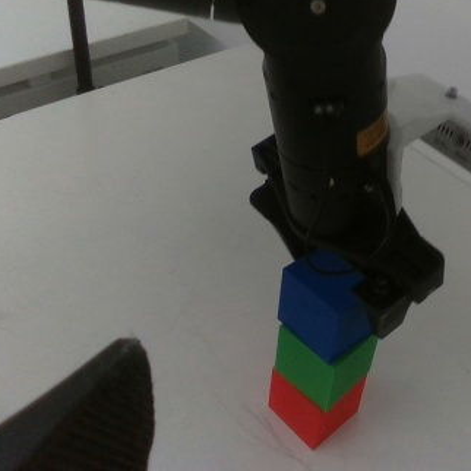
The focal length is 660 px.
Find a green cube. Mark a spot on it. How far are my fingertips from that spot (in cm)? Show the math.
Where the fingertips would meet: at (357, 384), depth: about 11.9 cm
Green cube: at (322, 381), depth: about 43.7 cm
Ahead = object depth - fingertip depth = 43.7 - 11.9 = 31.8 cm
Right of the fingertips: about -0.5 cm
Down from the fingertips: about 8.2 cm
Straight-line distance = sqrt(ahead^2 + right^2 + down^2) = sqrt(31.8^2 + (-0.5)^2 + 8.2^2) = 32.8 cm
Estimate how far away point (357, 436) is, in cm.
50.7
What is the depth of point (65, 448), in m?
0.082
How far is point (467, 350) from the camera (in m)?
0.584
